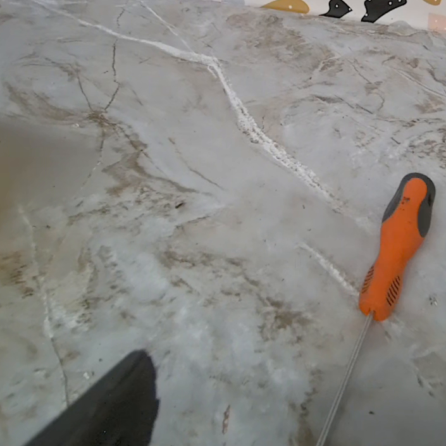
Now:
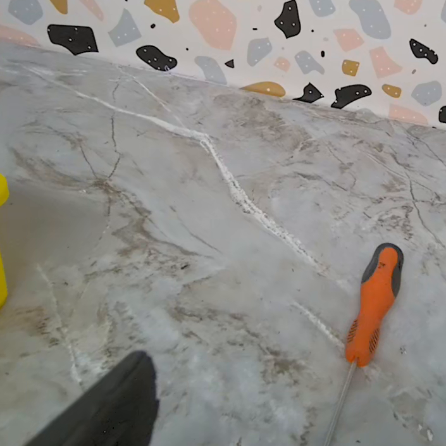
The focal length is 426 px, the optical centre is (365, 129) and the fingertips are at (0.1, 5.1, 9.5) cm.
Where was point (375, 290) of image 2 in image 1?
[397, 230]
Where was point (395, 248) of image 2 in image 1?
[424, 179]
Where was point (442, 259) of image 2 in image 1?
out of view
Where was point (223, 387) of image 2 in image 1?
[213, 344]
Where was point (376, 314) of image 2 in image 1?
[397, 259]
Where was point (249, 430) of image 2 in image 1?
[240, 396]
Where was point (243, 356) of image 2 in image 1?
[239, 308]
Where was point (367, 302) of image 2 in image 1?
[387, 244]
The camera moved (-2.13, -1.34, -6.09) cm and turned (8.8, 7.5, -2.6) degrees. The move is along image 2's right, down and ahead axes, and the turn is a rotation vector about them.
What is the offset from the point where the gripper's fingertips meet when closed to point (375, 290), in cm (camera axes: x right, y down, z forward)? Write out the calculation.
In image 1: (397, 230)
Lens distortion: small
Corrected for the turn = (397, 230) rotated by (-8.8, -7.5, 2.6) degrees = (335, 302)
Shift in x = 335 - 375 = -40 px
Pixels from centre = 335 - 365 = -30 px
Depth = (focal length · move right - pixels from centre · move ahead) / shift = (426 · (-2.13) - (-30) · (-6.09)) / (-40) = (-907.38 - 182.7) / (-40) = -1090.08 / (-40) = 27.3 cm
Right of the camera ≈ 0.6 cm
Down from the camera ≈ 9.6 cm
From the fingertips = (right, down, depth) - fingertips = (0.6, 9.6, 27.3) - (0.1, 5.1, 9.5) = (0.5, 4.5, 17.8) cm
Between the fingers? no
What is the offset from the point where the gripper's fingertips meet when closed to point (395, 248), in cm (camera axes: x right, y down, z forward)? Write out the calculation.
In image 1: (424, 179)
Lens distortion: small
Corrected for the turn = (424, 179) rotated by (-8.8, -7.5, 2.6) degrees = (365, 248)
Shift in x = 365 - 395 = -30 px
Pixels from centre = 365 - 365 = 0 px
Depth = (focal length · move right - pixels from centre · move ahead) / shift = (426 · (-2.13) - 0 · (-6.09)) / (-30) = (-907.38 - 0) / (-30) = -907.38 / (-30) = 30.2 cm
Right of the camera ≈ 2.1 cm
Down from the camera ≈ 7.8 cm
From the fingertips = (right, down, depth) - fingertips = (2.1, 7.8, 30.2) - (0.1, 5.1, 9.5) = (2.0, 2.7, 20.7) cm
Between the fingers? no
